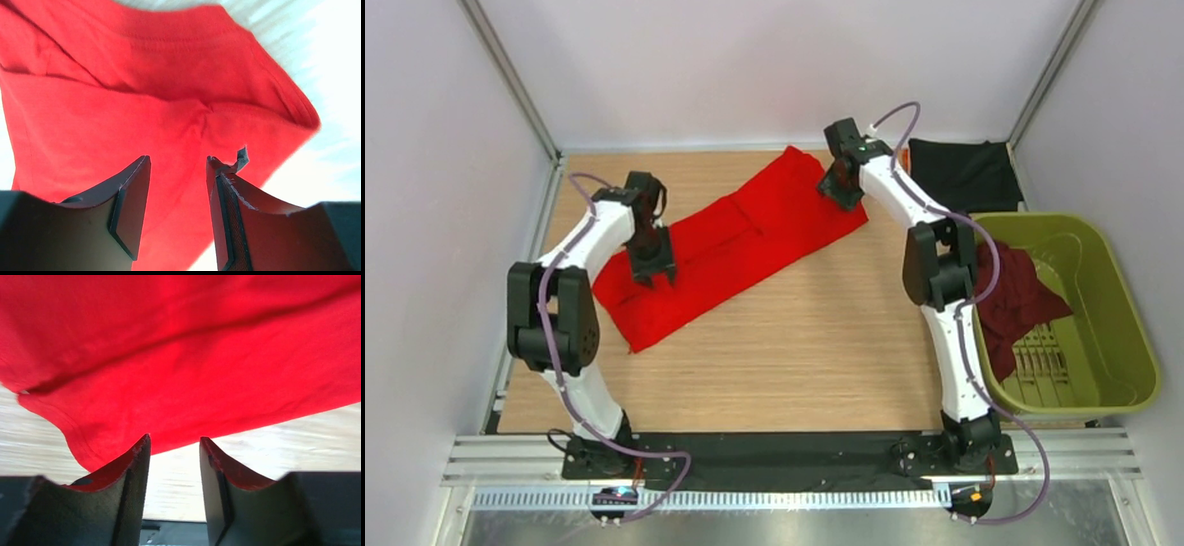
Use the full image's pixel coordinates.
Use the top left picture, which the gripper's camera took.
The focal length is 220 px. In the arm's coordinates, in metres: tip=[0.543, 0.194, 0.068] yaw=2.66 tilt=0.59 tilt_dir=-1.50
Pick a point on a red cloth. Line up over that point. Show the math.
Red cloth: pixel (141, 101)
Spot straight below the gripper: (193, 141)
Gap right in the image: about -0.043 m
Gap up in the image: about 0.031 m
Image right, in the arm's axes = (cos(yaw), sin(yaw)) = (cos(2.66), sin(2.66)) = (-0.886, 0.463)
Image up, in the arm's axes = (-sin(yaw), cos(yaw)) = (-0.463, -0.886)
Move = gap right * image right + gap up * image up = -0.043 * (-0.886, 0.463) + 0.031 * (-0.463, -0.886) = (0.024, -0.047) m
Goal = tip + move = (0.543, 0.194) + (0.024, -0.047) = (0.567, 0.147) m
Distance to move = sqrt(0.024^2 + (-0.047)^2) = 0.053 m
Lined up to begin with (within 0.02 m)? 0.053 >= 0.02, so no
